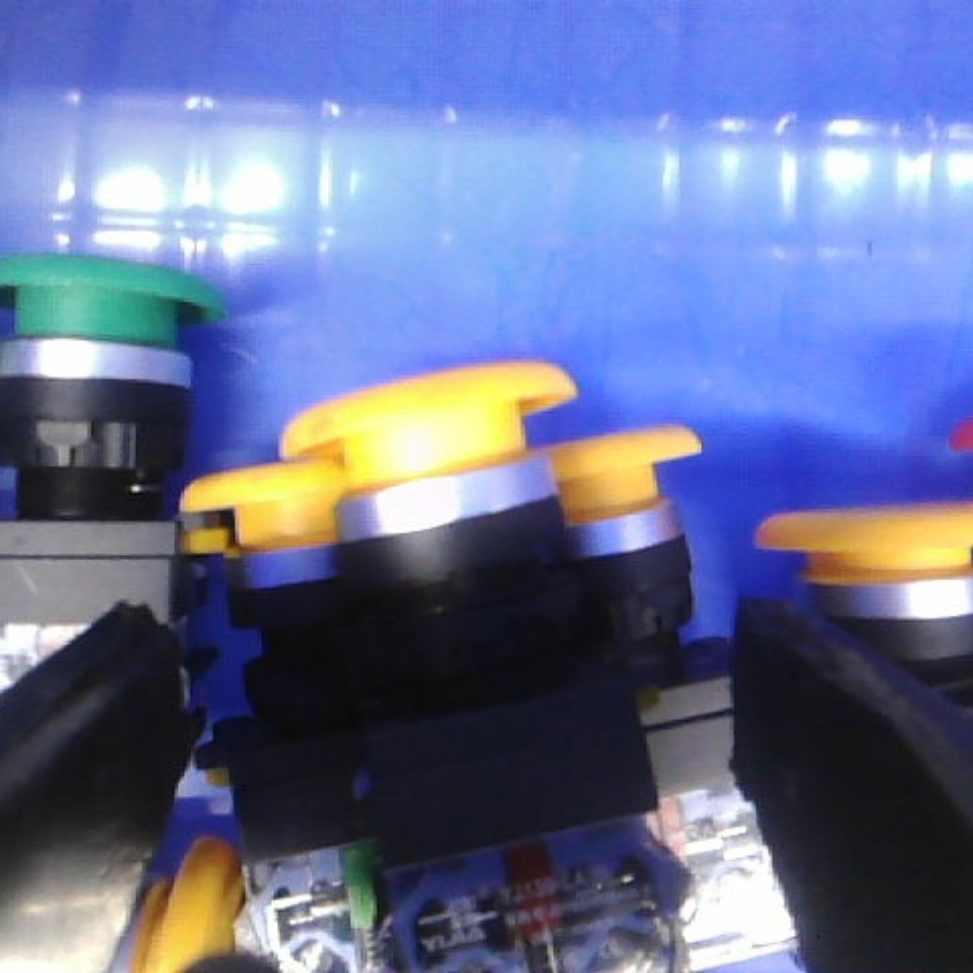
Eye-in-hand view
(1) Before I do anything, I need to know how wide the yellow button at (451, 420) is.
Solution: About 1.2 cm
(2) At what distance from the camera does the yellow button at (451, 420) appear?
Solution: About 11.8 cm
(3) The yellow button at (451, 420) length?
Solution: About 3.8 cm
